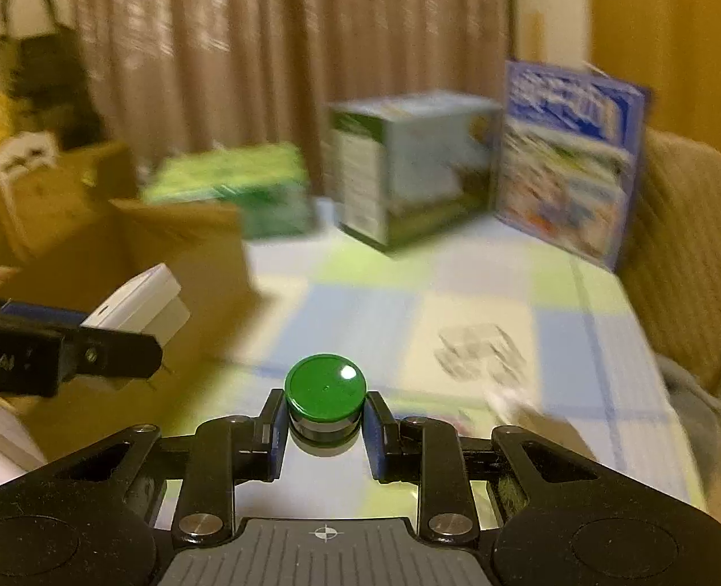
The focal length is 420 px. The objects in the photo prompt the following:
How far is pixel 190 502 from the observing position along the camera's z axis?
6.0 centimetres

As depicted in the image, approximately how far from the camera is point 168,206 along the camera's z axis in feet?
1.605

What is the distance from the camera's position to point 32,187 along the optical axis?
3.464 feet

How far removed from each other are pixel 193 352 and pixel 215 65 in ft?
4.851

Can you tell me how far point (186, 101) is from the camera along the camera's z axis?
5.149ft

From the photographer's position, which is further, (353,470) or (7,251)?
(7,251)

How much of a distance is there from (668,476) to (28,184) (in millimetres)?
1650

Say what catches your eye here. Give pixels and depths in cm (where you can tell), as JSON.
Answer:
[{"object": "green lid", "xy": [325, 388], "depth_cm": 12.5}, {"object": "flat green pack", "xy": [235, 184], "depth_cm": 63.2}, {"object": "upright green-and-white carton", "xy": [406, 167], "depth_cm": 57.3}, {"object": "blue picture box", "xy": [571, 161], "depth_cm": 56.5}, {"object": "clear plastic packet", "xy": [483, 355]}]

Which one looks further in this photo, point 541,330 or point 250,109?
point 250,109

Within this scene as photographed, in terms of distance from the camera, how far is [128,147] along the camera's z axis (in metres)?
1.176

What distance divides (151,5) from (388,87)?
3.486 feet

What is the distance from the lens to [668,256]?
63.4 cm

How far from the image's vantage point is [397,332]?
0.481m

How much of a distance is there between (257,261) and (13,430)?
0.435m

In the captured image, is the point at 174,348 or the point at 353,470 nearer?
the point at 353,470

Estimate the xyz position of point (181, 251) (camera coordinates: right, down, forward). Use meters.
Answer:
(-0.232, -0.054, 0.521)

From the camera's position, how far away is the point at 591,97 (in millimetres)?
493

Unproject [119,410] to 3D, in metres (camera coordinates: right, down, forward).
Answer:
(-0.196, 0.097, 0.301)
